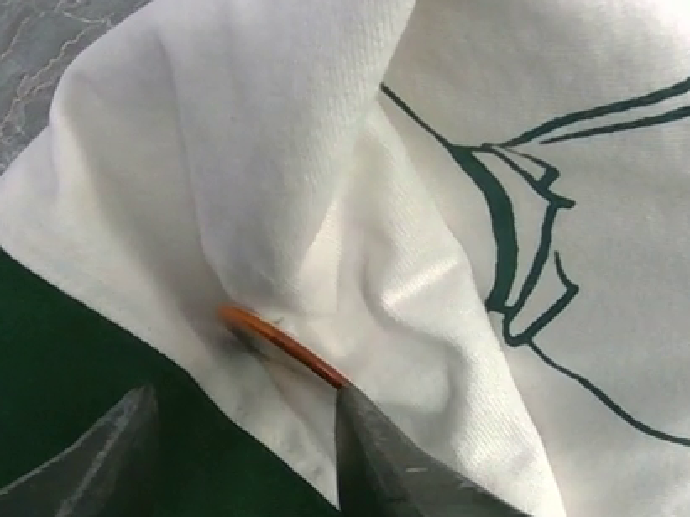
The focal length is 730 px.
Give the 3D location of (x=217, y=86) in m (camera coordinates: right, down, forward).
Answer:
(-0.023, -0.031, 0.132)

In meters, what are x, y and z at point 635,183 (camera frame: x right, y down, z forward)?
(0.045, -0.011, 0.122)

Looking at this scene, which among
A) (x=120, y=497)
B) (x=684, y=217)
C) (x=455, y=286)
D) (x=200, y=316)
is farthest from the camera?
(x=200, y=316)

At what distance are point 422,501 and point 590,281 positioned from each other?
6.3 cm

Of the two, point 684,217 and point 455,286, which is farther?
point 455,286

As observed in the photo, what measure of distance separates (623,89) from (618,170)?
1.4 centimetres

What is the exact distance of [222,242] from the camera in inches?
5.94

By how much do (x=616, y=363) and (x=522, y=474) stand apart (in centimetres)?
2.8

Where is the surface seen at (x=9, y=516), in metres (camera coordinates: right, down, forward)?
(-0.039, 0.030, 0.078)

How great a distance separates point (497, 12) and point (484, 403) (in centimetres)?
7.2

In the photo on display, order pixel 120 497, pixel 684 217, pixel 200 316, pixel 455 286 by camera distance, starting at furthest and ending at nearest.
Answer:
pixel 200 316 → pixel 455 286 → pixel 684 217 → pixel 120 497

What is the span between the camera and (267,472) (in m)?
0.191

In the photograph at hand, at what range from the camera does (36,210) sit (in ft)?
0.582

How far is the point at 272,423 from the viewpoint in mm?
193

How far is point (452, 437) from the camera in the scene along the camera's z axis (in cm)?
14.6

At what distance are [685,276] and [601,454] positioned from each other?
0.133 feet

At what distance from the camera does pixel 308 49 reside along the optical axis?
11.8 centimetres

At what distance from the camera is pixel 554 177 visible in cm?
12.8

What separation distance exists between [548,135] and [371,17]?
0.034 metres

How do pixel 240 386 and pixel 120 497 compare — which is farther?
pixel 240 386

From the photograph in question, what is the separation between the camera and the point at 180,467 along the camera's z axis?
0.601 feet

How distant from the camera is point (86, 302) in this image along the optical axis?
0.604ft

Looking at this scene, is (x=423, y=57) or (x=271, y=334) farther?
(x=271, y=334)
